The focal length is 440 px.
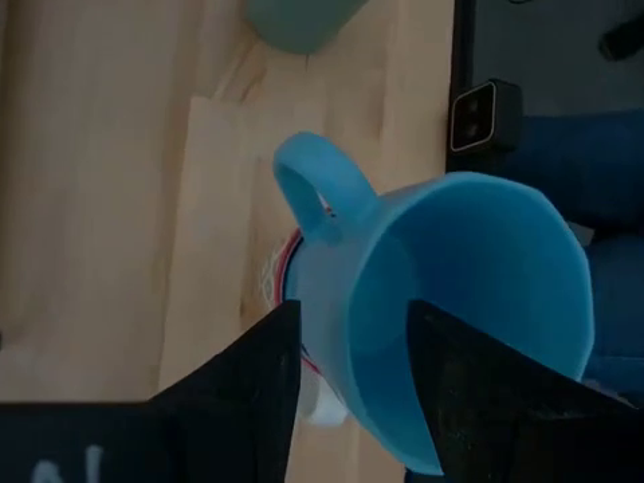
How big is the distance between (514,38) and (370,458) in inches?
59.73

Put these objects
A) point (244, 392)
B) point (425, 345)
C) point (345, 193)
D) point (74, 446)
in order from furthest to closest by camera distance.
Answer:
point (345, 193)
point (425, 345)
point (244, 392)
point (74, 446)

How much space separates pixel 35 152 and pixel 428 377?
0.27 metres

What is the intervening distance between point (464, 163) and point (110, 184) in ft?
0.81

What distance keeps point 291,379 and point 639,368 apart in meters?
0.70

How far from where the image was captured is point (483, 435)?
0.07 metres

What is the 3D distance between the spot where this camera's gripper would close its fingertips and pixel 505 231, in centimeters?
6.3

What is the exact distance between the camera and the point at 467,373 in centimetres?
7.2

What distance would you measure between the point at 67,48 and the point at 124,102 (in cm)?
4.4

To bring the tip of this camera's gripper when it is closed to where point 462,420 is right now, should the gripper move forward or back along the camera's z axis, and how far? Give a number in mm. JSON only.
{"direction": "back", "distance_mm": 35}

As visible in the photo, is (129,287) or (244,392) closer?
(244,392)

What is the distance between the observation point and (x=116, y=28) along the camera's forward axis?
0.27m

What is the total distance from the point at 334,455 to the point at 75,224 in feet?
0.75

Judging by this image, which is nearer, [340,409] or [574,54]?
[340,409]

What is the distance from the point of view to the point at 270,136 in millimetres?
300

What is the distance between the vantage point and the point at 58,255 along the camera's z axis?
0.26 metres

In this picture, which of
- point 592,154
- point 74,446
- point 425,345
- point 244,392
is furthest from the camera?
point 592,154

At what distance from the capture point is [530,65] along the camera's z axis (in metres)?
1.45

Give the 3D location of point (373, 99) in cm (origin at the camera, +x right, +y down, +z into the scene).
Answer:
(3.9, -10.6, 32.7)

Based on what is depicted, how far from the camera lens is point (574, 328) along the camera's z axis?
0.13 m

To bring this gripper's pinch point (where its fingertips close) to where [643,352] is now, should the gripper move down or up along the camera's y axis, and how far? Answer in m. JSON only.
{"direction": "down", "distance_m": 0.131}

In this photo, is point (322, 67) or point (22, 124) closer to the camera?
point (22, 124)

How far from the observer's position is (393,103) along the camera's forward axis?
33.2 centimetres

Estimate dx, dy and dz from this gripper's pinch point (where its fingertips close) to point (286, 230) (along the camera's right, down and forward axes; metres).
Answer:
(-0.034, -0.028, 0.191)

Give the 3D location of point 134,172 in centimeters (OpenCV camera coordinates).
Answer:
(-11.7, -4.3, 27.1)

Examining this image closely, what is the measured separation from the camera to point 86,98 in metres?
0.26

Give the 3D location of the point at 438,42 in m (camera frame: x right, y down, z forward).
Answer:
(0.093, -0.159, 0.347)
